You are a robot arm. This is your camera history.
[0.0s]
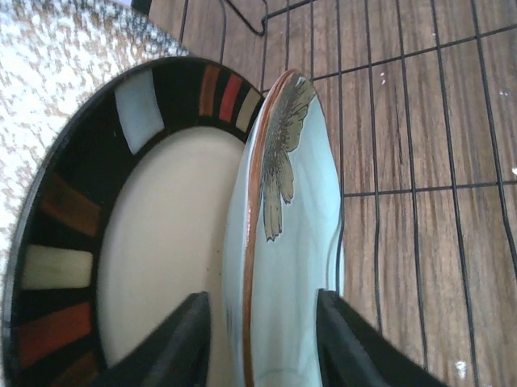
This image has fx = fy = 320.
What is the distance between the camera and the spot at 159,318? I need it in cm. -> approximately 13.9 cm
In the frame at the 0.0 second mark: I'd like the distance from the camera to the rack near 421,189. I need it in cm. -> approximately 24.5 cm
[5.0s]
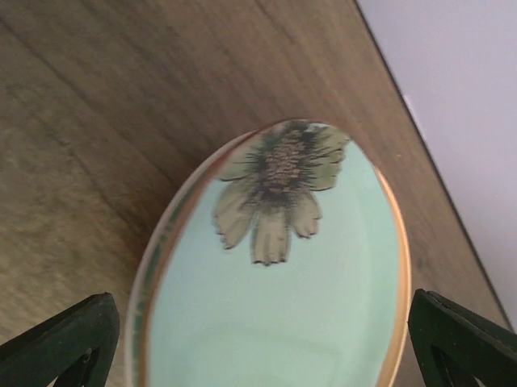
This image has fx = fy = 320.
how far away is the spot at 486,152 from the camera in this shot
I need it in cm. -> approximately 33.4 cm
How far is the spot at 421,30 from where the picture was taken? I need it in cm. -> approximately 28.6 cm
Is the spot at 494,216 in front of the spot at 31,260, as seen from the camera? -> no
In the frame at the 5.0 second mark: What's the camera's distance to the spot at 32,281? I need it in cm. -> approximately 14.8 cm
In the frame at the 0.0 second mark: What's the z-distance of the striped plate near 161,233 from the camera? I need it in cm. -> approximately 14.5 cm
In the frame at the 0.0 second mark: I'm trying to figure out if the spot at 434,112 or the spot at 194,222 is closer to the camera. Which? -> the spot at 194,222
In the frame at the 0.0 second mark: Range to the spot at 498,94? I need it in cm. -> approximately 23.8 cm
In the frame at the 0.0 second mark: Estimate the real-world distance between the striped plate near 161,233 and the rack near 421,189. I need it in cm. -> approximately 19.8 cm
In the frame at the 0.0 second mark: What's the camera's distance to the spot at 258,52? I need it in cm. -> approximately 36.8 cm
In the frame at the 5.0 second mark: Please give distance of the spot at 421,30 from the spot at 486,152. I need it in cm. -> approximately 15.0 cm
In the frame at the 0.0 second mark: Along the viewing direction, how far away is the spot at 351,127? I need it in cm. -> approximately 28.9 cm
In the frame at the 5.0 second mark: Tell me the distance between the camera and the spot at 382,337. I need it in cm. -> approximately 22.2 cm
